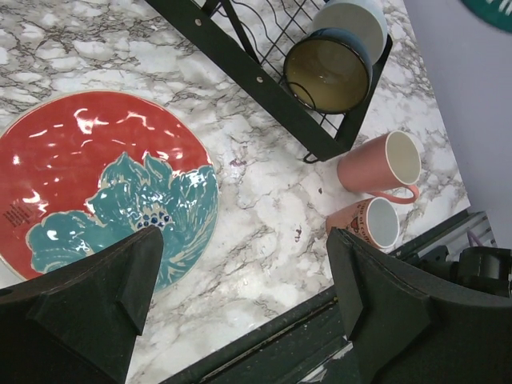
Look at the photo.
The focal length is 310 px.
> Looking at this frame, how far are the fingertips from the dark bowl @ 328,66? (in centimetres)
37.9
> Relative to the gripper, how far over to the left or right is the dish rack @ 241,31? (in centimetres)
1.3 left
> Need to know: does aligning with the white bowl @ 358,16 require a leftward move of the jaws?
No.
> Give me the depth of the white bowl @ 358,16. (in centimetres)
43.9
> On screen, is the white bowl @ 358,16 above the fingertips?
Yes.
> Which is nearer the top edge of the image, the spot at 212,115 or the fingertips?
The spot at 212,115.
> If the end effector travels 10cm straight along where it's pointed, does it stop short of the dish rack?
Yes.
